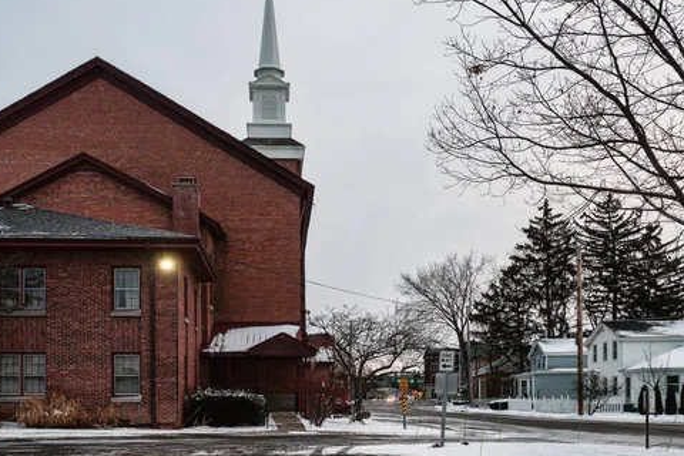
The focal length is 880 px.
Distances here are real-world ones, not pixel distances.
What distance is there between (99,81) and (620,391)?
120ft

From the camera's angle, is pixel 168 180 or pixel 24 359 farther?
pixel 168 180

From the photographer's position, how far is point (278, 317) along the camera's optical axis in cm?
3696

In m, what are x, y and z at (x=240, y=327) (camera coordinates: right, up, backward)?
(-4.21, -4.09, -36.65)

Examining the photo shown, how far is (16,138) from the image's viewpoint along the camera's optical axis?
36418mm

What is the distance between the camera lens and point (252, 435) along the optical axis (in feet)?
80.4

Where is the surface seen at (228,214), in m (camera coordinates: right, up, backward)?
(-4.76, 0.57, -37.33)

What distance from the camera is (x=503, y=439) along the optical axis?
2320 cm

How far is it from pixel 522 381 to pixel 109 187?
52.7 m

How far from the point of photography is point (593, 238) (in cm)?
6730

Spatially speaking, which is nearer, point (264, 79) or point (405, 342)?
point (405, 342)

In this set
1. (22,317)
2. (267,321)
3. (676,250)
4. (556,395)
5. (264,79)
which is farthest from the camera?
(556,395)

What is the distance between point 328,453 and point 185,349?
1296 centimetres

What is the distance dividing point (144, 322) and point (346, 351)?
15178mm

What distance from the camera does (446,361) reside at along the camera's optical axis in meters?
18.1

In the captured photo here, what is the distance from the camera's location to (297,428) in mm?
27916

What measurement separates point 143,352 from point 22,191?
8.02 m

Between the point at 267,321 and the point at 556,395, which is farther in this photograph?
the point at 556,395

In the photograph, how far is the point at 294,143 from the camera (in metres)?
54.5

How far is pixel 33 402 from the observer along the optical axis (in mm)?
26014

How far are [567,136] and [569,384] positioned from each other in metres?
56.2

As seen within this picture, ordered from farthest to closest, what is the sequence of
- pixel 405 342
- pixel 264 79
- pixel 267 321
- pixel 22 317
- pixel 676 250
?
pixel 264 79, pixel 405 342, pixel 267 321, pixel 22 317, pixel 676 250

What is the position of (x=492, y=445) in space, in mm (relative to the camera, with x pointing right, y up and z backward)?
(3091, -4468, -18119)
